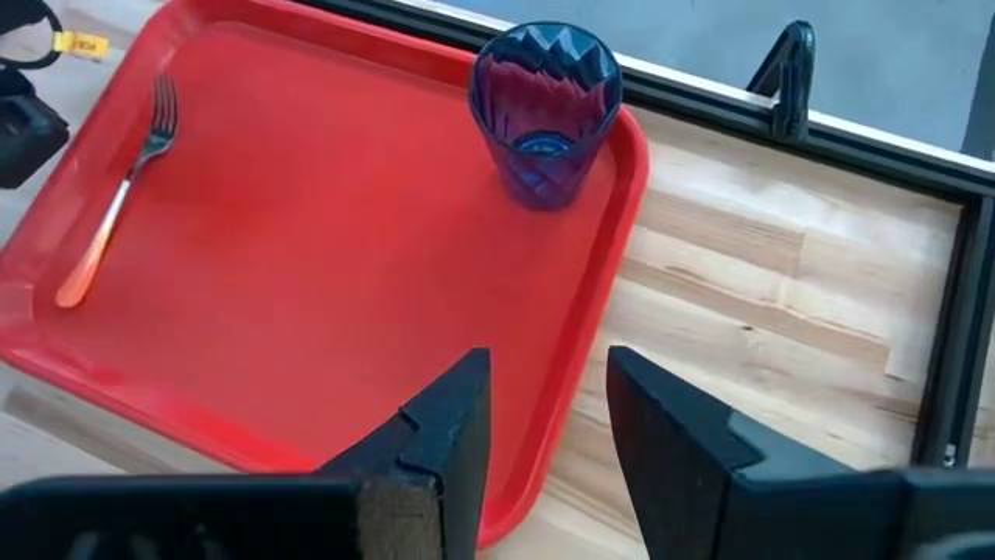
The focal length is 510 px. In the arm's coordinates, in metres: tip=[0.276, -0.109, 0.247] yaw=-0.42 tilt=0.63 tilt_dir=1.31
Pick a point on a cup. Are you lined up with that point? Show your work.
Cup: pixel (544, 109)
Going straight down, the gripper lands at: (564, 402)
Error right in the image: about -0.008 m
Error up in the image: about 0.208 m
Image right, in the arm's axes = (cos(yaw), sin(yaw)) = (cos(-0.42), sin(-0.42)) = (0.913, -0.408)
Image up, in the arm's axes = (-sin(yaw), cos(yaw)) = (0.408, 0.913)
Move = error right * image right + error up * image up = -0.008 * (0.913, -0.408) + 0.208 * (0.408, 0.913) = (0.078, 0.193) m
Target = tip + move = (0.276, -0.109) + (0.078, 0.193) = (0.354, 0.084) m
Length of the move = sqrt(0.078^2 + 0.193^2) = 0.208 m
Lined up (within 0.02 m)? 0.208 >= 0.02, so no
